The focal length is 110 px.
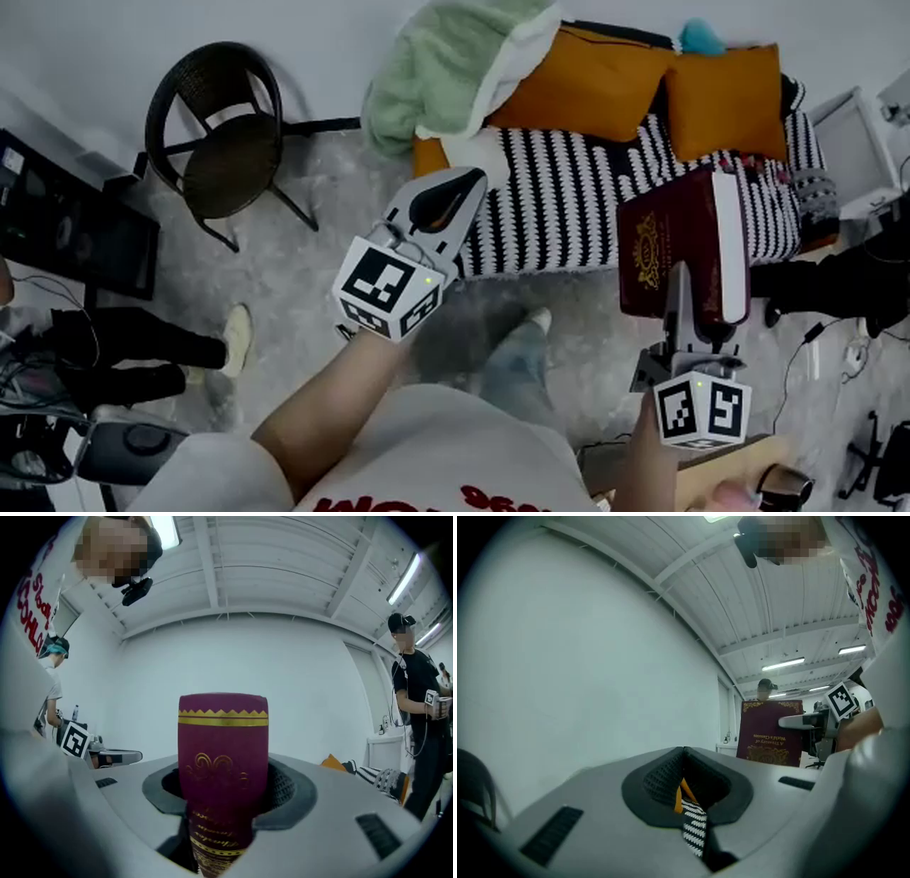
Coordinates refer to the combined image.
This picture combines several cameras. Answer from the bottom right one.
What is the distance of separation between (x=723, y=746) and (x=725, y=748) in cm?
6.2

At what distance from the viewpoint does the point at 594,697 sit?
0.607m

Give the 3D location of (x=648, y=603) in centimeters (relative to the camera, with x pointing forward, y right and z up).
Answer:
(109.4, -46.1, 121.9)

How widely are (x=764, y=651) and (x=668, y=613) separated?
264.9 centimetres

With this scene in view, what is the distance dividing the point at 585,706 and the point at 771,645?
3517mm

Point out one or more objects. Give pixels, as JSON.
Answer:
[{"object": "book", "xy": [769, 737]}]

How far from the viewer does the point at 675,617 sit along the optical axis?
1527 mm

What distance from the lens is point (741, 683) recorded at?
152.68 inches

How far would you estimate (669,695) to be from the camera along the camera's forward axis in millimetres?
1210

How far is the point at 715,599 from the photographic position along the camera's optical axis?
1329 mm

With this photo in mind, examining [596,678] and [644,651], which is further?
[644,651]

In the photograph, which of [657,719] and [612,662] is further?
[657,719]

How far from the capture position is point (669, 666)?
1269 mm

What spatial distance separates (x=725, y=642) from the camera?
88.12 inches

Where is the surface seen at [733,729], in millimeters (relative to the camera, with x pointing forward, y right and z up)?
(3749, 1877, -1270)

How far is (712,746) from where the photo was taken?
6.325 feet

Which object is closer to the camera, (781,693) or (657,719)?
(657,719)

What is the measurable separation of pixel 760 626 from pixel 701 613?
1270mm
